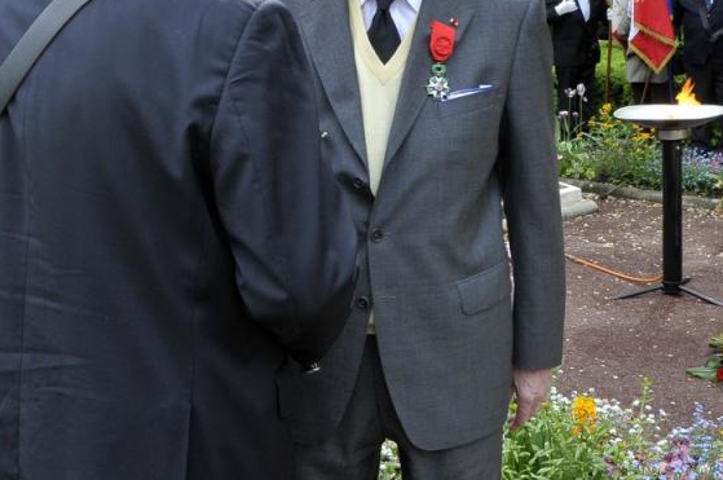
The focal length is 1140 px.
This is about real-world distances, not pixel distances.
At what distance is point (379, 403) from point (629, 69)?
910cm

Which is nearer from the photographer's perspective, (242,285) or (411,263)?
(242,285)

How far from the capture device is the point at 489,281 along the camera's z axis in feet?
8.11

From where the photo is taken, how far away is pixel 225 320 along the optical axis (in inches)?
69.8

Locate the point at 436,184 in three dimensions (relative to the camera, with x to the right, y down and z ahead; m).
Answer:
(0.16, -0.12, 2.37)

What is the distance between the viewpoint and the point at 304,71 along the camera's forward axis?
173 cm

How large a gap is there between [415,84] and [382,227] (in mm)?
308

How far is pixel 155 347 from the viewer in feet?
5.61

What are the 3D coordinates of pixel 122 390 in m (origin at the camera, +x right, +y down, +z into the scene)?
(-0.36, 0.22, 1.71)

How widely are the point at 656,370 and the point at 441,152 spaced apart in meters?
3.61

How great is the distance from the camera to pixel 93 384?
1.71 meters

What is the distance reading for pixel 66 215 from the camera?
168 centimetres

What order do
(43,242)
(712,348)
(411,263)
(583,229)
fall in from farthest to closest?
(583,229)
(712,348)
(411,263)
(43,242)

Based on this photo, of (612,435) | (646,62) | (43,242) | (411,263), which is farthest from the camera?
(646,62)

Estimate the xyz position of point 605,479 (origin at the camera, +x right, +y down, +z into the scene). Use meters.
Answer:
(0.79, 0.77, 3.76)

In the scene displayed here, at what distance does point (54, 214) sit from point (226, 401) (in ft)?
1.29

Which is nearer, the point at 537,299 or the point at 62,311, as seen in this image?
the point at 62,311

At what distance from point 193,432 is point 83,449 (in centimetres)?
16

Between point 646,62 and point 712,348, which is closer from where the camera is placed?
point 712,348

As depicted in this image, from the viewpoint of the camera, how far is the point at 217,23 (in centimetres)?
164

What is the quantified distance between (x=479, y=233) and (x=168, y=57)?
1.03 meters

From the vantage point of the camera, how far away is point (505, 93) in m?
2.44

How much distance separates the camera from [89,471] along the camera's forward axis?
68.1 inches
